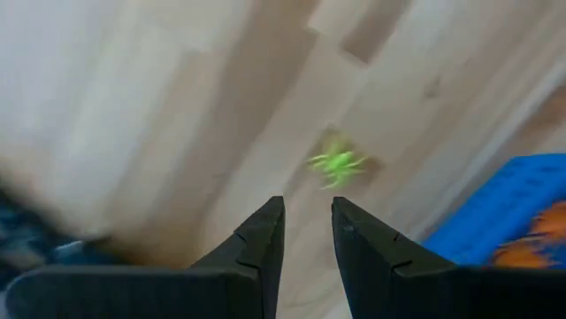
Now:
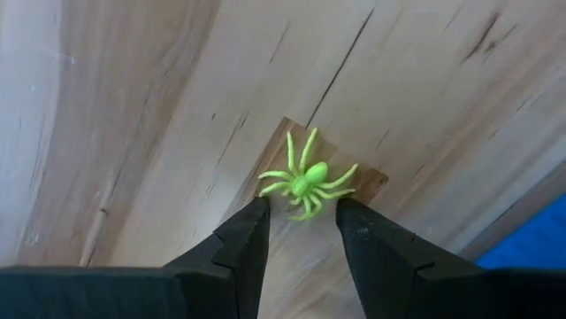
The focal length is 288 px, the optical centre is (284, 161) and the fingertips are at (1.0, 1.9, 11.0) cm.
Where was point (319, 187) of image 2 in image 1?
[345, 166]
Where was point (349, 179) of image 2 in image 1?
[364, 162]
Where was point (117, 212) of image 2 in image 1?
[224, 176]
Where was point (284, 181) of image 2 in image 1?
[326, 160]
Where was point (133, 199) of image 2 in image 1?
[235, 169]
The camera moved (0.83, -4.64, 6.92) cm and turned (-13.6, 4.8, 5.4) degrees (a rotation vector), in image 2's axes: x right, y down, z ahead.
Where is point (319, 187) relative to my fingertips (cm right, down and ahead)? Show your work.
In image 1: (345, 166)
Lens distortion: small
With the camera's turn undone = (345, 166) rotated by (13.6, -4.8, -5.4) degrees = (318, 92)
Disparity in y = 92 - 187 = -95 px
Pixels from centre = 92 - 161 = -69 px
Depth = (focal length · move down - pixels from centre · move ahead) / disparity = (288 · (-4.64) - (-69) · 6.92) / (-95) = (-1336.32 - (-477.48)) / (-95) = -858.84 / (-95) = 9.0 cm
Right of the camera = (x - centre x) · depth / focal length = (319 - 284) · 9.0 / 288 = 1.1 cm
Down from the camera = (y - centre y) · depth / focal length = (187 - 161) · 9.0 / 288 = 0.8 cm
From the fingertips = (right, down, depth) - fingertips = (1.1, 0.8, 9.0) - (1.0, 1.9, 11.0) = (0.1, -1.1, -2.0) cm
Would closing now pinch that exact spot? maybe
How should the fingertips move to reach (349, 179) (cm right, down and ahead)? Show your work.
In image 1: (364, 162)
Lens distortion: small
With the camera's turn undone = (364, 162) rotated by (13.6, -4.8, -5.4) degrees = (337, 87)
Disparity in y = 87 - 179 = -92 px
Pixels from centre = 87 - 161 = -74 px
Depth = (focal length · move down - pixels from centre · move ahead) / disparity = (288 · (-4.64) - (-74) · 6.92) / (-92) = (-1336.32 - (-512.08)) / (-92) = -824.24 / (-92) = 9.0 cm
Right of the camera = (x - centre x) · depth / focal length = (349 - 284) · 9.0 / 288 = 2.0 cm
Down from the camera = (y - centre y) · depth / focal length = (179 - 161) · 9.0 / 288 = 0.6 cm
From the fingertips = (right, down, depth) - fingertips = (2.0, 0.6, 9.0) - (1.0, 1.9, 11.0) = (1.0, -1.3, -2.0) cm
Would closing now pinch that exact spot? no
